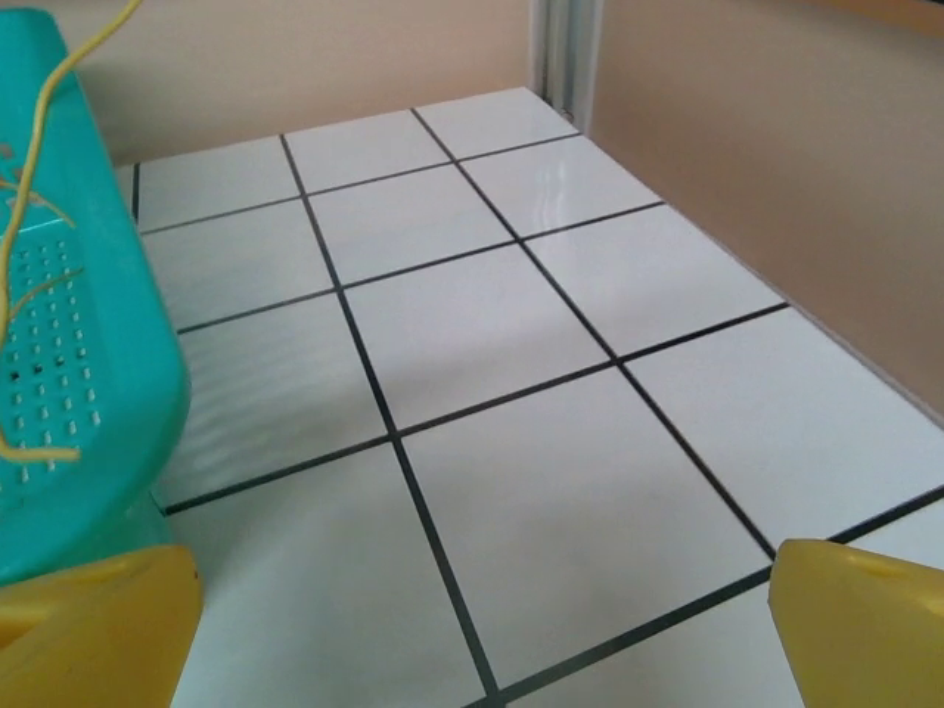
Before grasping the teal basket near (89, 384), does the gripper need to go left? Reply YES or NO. YES
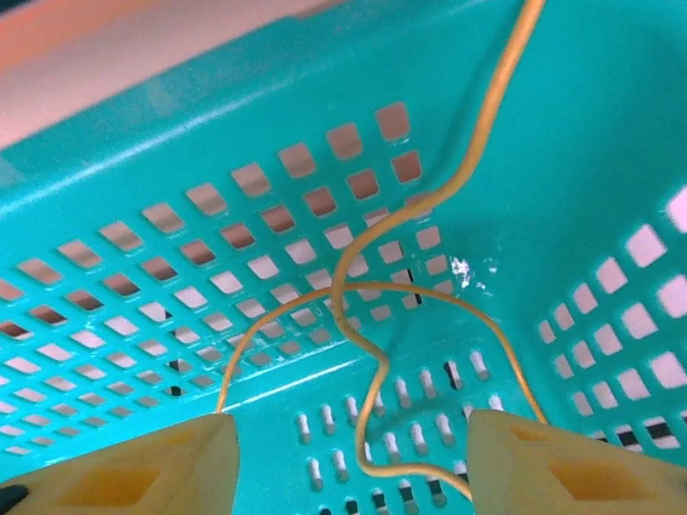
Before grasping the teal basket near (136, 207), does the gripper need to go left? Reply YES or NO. YES
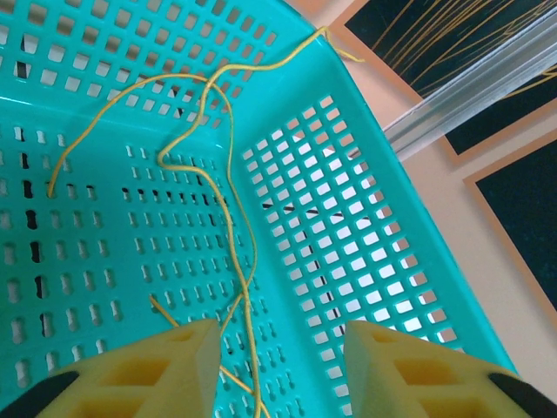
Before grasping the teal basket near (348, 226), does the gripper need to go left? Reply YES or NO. NO
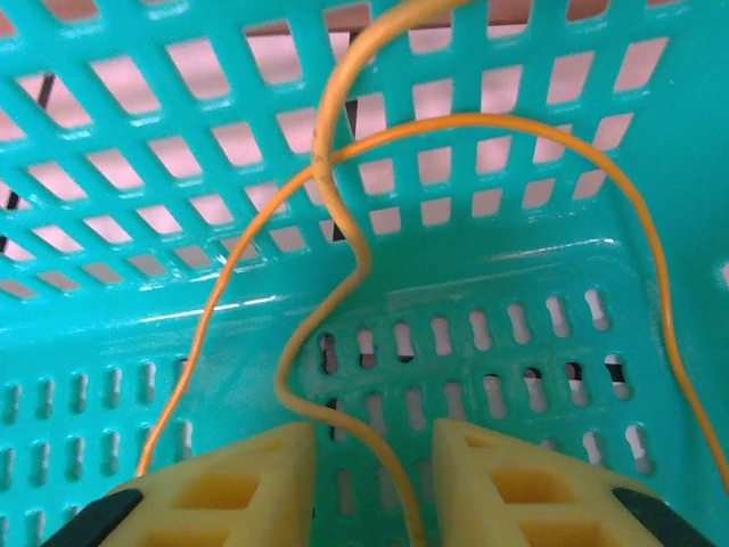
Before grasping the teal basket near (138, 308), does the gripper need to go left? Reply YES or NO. YES
